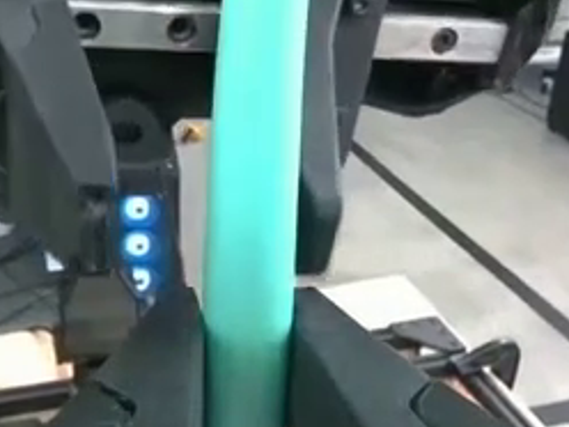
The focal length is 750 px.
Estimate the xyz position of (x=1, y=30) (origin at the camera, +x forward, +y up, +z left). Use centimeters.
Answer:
(10.3, 2.6, 4.1)

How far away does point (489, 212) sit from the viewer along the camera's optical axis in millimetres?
3038

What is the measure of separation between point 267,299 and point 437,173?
332.9cm

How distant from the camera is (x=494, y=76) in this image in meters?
0.181

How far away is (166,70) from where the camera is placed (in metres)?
0.159

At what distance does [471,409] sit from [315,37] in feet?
0.211

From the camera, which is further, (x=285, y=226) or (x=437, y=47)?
(x=437, y=47)

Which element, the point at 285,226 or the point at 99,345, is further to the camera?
the point at 99,345

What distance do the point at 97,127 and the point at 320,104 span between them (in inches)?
1.23

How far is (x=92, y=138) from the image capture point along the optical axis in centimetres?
9.2

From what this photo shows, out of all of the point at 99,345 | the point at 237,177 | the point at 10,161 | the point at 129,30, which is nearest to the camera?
the point at 237,177

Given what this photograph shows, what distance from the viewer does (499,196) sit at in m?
3.169

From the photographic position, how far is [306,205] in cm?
9.4

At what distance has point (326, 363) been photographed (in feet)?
0.272

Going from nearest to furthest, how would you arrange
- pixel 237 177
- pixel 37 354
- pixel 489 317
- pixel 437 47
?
pixel 237 177
pixel 437 47
pixel 37 354
pixel 489 317

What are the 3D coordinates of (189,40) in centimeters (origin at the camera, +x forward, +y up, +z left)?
(15.0, 3.5, 2.0)

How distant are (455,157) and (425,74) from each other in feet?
11.181

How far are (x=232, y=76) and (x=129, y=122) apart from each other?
3.08 inches

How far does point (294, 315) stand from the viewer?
0.097 metres

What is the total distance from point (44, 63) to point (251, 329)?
0.046m

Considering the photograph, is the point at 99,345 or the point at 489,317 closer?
the point at 99,345

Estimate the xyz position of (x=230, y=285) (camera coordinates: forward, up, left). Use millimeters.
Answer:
(90, -9, 7)

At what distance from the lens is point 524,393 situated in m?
2.092
